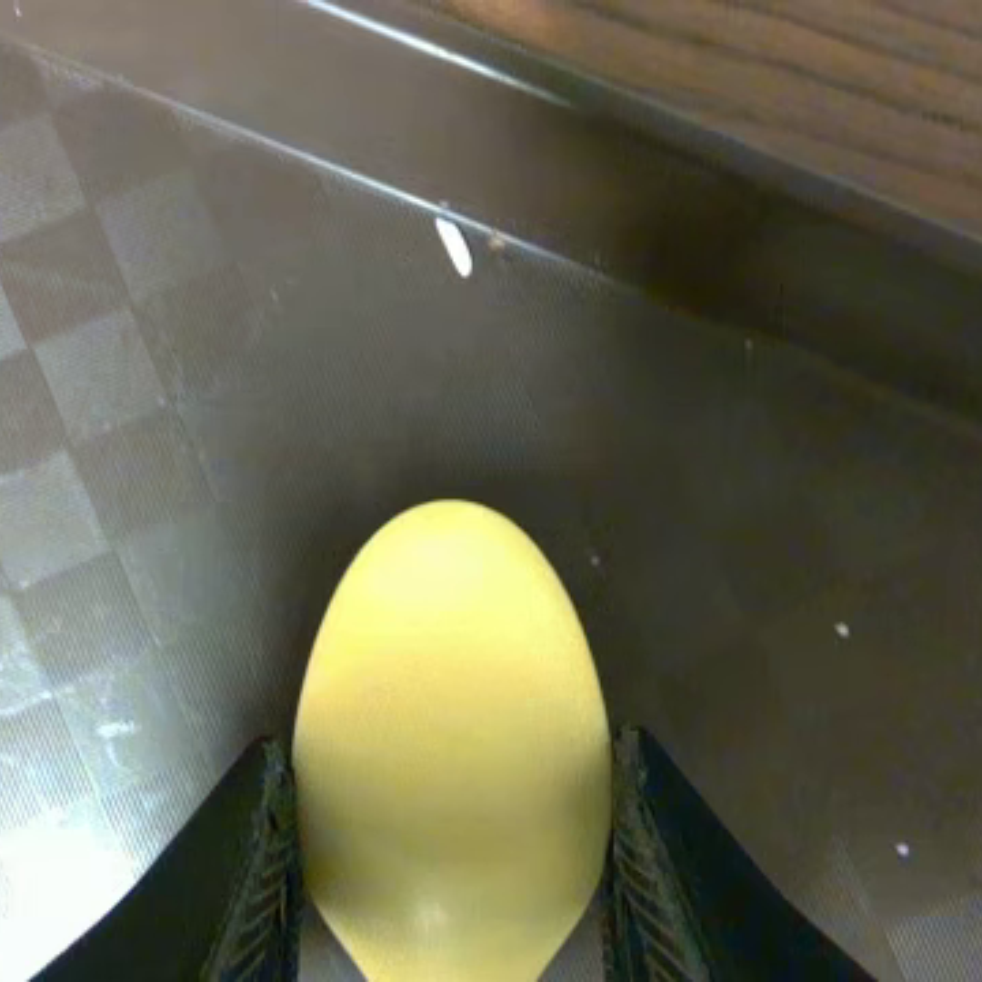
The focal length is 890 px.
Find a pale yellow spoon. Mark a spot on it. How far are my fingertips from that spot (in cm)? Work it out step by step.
Where the fingertips would meet: pixel (428, 812), depth ≈ 9.5 cm
Pale yellow spoon: pixel (454, 721), depth ≈ 8.8 cm
Ahead = object depth − fingertip depth = 8.8 − 9.5 = -0.7 cm
Right of the fingertips ≈ 0.3 cm
Down from the fingertips ≈ -1.2 cm
Total distance = √(ahead² + right² + down²) = √((-0.7)² + 0.3² + (-1.2)²) = 1.4 cm
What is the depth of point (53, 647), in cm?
10.1
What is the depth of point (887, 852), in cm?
10.3
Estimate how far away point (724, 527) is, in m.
0.104
